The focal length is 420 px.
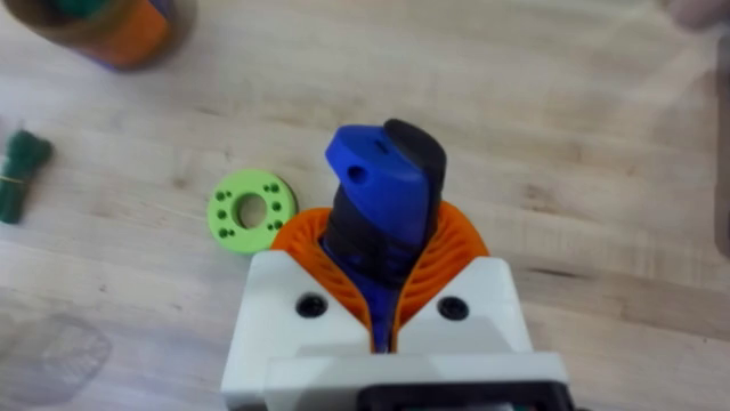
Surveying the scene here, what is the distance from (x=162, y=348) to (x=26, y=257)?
7.56 inches

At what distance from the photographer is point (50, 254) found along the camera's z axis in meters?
0.463

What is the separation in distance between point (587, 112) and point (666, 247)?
0.552ft

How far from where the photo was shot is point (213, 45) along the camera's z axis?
0.523 meters

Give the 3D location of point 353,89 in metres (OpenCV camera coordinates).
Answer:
(-0.020, -0.132, 0.500)

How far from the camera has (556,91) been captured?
489mm

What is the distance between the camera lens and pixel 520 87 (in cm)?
49.2

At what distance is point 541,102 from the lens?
48.6cm

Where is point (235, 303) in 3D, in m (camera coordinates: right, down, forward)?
(-0.142, 0.109, 0.441)

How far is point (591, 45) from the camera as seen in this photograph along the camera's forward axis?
502 millimetres

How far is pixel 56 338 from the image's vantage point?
44.0cm

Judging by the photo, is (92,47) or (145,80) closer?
(92,47)

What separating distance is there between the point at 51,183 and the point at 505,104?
0.537m

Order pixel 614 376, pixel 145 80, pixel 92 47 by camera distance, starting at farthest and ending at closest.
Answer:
pixel 145 80, pixel 92 47, pixel 614 376

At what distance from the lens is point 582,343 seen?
1.375 ft

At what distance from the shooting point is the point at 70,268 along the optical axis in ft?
1.503

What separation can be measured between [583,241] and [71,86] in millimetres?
630

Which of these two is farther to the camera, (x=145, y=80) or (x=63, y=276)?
(x=145, y=80)

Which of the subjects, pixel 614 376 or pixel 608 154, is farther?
pixel 608 154

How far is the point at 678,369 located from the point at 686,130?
10.18 inches

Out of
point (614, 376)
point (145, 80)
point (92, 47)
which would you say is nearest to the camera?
point (614, 376)

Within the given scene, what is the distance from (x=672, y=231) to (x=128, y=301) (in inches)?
23.07

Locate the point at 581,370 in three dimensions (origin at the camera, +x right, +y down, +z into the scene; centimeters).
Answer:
(20.9, 16.9, 41.3)
